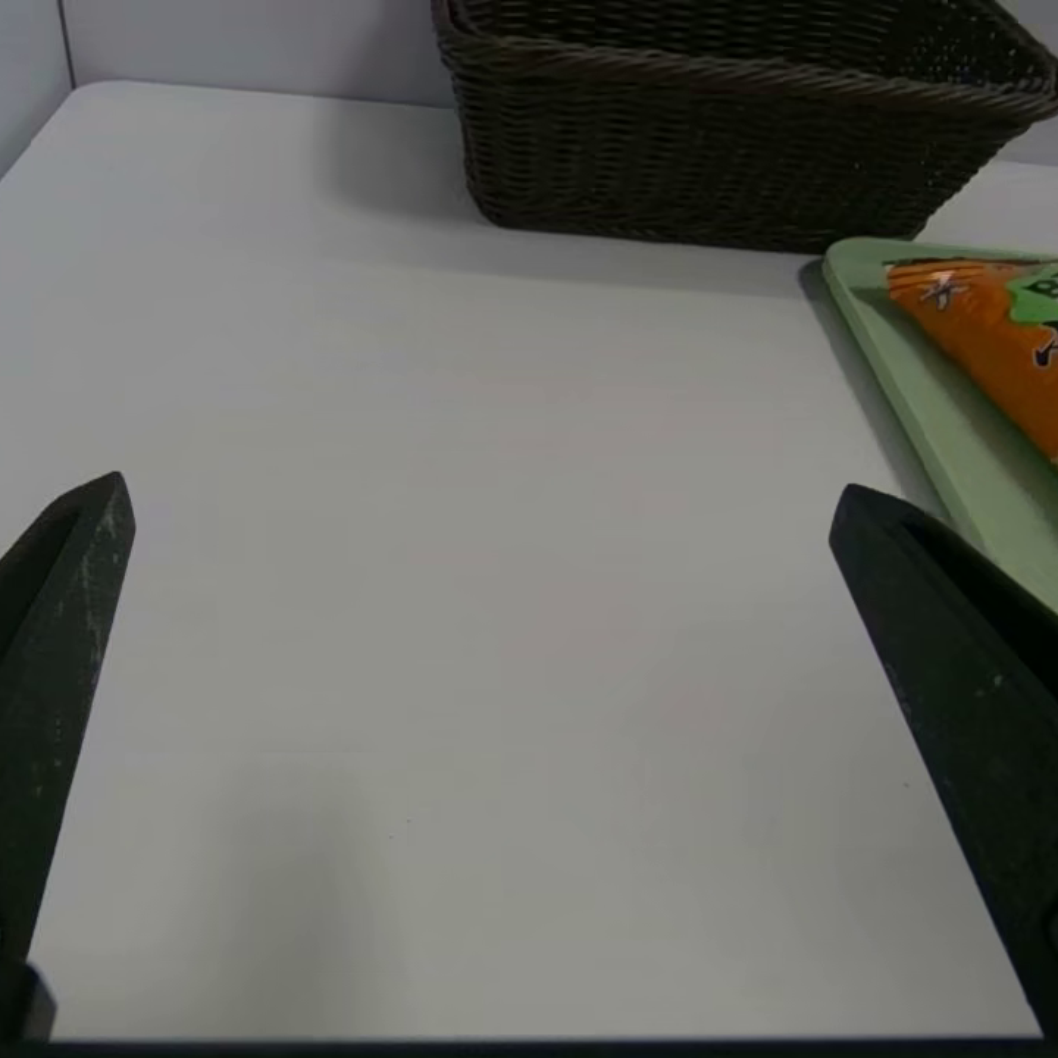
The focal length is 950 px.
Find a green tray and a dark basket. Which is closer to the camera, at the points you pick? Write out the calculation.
Green tray: at (1024, 519), depth ~ 35.3 cm
Dark basket: at (736, 122), depth ~ 42.7 cm
Comparison: 35.3 < 42.7
Closer: green tray
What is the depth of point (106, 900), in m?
0.230
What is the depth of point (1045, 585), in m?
0.329
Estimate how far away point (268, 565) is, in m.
0.313
